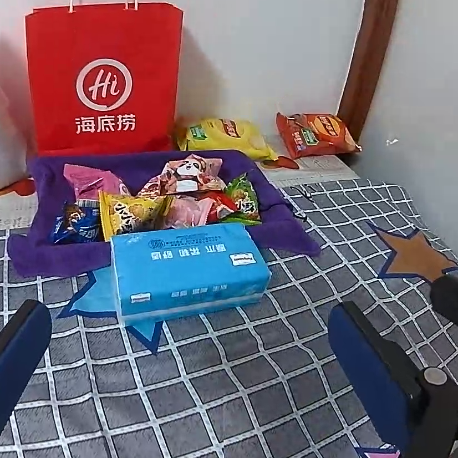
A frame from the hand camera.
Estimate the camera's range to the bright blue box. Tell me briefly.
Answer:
Estimated at 0.325m.
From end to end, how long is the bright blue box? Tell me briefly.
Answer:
That's around 0.154m.
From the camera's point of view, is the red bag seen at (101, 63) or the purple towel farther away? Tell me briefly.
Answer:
The red bag is further.
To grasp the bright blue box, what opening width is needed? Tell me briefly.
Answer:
I'd say 0.092m.
